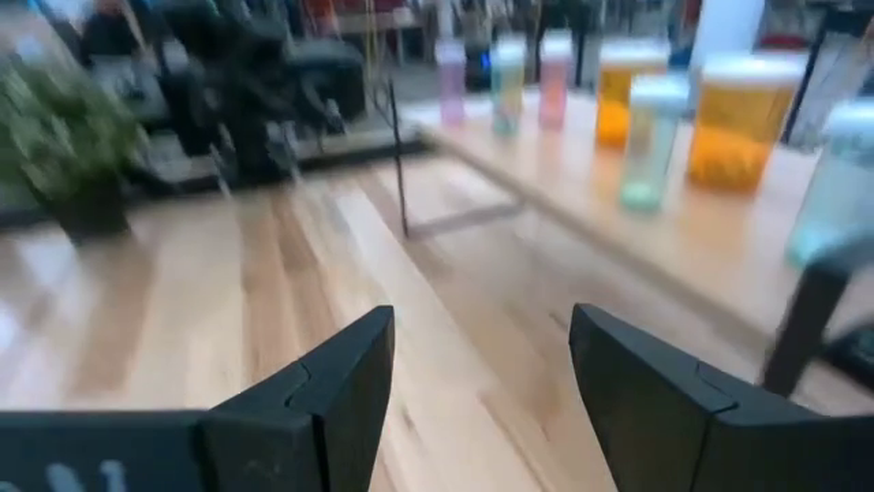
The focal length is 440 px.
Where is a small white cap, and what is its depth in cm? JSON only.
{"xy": [623, 52], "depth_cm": 30.2}
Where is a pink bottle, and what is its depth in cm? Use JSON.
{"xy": [451, 56], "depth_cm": 39.4}
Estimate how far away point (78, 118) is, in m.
0.48
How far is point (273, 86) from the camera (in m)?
0.54
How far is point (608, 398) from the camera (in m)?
0.09
